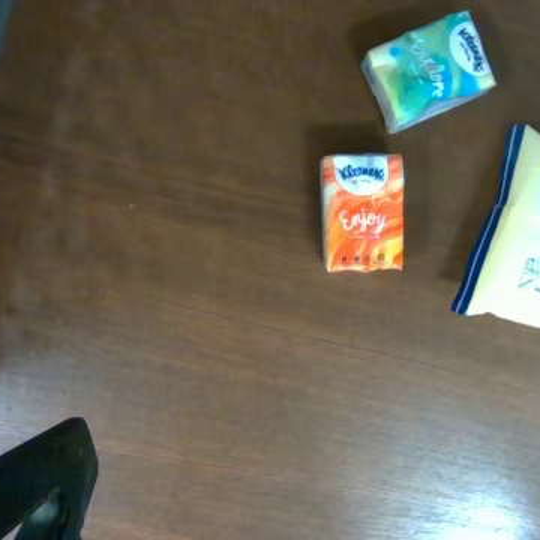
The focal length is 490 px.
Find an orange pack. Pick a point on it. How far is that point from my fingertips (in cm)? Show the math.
Where the fingertips would meet: pixel (333, 442), depth ~ 9.5 cm
Orange pack: pixel (360, 177), depth ~ 30.8 cm
Ahead = object depth - fingertip depth = 30.8 - 9.5 = 21.3 cm
Right of the fingertips ~ 1.5 cm
Down from the fingertips ~ -9.2 cm
Distance = sqrt(ahead**2 + right**2 + down**2) = sqrt(21.3**2 + 1.5**2 + (-9.2)**2) = 23.3 cm
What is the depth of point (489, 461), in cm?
36.7
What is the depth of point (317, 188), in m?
0.34
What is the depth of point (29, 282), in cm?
31.9
